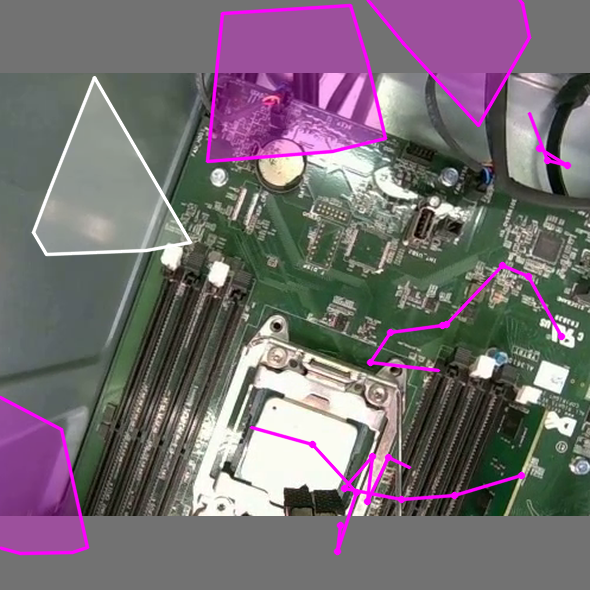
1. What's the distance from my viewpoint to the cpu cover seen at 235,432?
202 mm
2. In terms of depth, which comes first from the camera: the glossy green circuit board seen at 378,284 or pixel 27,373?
pixel 27,373
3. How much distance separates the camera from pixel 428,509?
201 mm
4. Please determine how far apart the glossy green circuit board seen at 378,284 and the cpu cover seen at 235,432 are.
90 mm
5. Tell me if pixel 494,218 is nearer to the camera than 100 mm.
no
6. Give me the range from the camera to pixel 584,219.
211 mm
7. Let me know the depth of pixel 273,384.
199 mm
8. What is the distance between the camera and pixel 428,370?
207 mm
